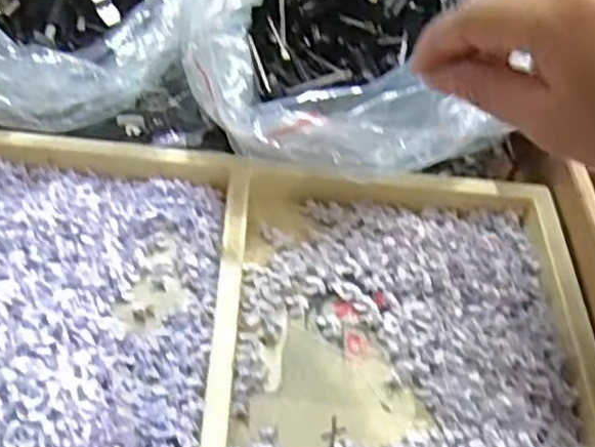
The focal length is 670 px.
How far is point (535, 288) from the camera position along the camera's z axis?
1.095ft

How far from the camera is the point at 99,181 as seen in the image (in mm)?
344

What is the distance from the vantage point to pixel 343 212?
1.177ft

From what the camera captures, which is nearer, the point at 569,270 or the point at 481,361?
the point at 481,361

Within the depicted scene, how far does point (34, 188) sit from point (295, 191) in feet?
0.447

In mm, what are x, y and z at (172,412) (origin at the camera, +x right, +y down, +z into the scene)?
(-52, 78, 271)

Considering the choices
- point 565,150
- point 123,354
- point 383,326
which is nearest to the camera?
point 565,150

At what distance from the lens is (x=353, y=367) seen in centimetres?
30.6

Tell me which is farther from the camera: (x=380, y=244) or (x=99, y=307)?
(x=380, y=244)

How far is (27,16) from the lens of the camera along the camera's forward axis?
16.36 inches

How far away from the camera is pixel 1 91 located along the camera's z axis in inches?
12.12

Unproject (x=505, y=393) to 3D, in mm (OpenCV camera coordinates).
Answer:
(87, 72, 296)

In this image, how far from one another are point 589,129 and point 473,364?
0.393 ft

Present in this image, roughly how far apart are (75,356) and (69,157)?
0.117m

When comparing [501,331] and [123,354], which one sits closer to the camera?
[123,354]

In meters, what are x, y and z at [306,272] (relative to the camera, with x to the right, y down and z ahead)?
(0.004, 0.024, 0.332)

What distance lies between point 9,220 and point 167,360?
3.94 inches

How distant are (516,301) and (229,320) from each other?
13.7 centimetres

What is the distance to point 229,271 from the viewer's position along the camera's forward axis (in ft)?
1.001

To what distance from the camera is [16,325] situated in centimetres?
26.9

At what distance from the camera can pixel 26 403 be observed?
0.809ft

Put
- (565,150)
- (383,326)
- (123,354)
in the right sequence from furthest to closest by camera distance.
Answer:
(383,326), (123,354), (565,150)

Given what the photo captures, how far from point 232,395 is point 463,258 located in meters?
0.136
